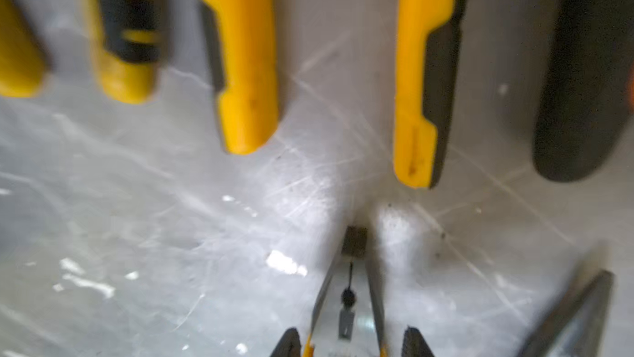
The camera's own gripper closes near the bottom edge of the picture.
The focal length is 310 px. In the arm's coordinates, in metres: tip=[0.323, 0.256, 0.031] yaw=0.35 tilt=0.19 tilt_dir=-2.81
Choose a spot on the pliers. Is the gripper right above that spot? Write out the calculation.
Pliers: pixel (343, 354)
Where the gripper would land: (348, 335)
Offset right in the image: about -0.002 m
Offset up in the image: about -0.009 m
Image right, in the arm's axes = (cos(yaw), sin(yaw)) = (cos(0.35), sin(0.35)) = (0.939, 0.343)
Image up, in the arm's axes = (-sin(yaw), cos(yaw)) = (-0.343, 0.939)
Move = offset right * image right + offset up * image up = -0.002 * (0.939, 0.343) + (-0.009) * (-0.343, 0.939) = (0.001, -0.009) m
New position = tip + move = (0.323, 0.256) + (0.001, -0.009) = (0.324, 0.247) m
Length of the move = sqrt(0.001^2 + (-0.009)^2) = 0.009 m
Lined up (within 0.02 m)? 0.009 < 0.02, so yes
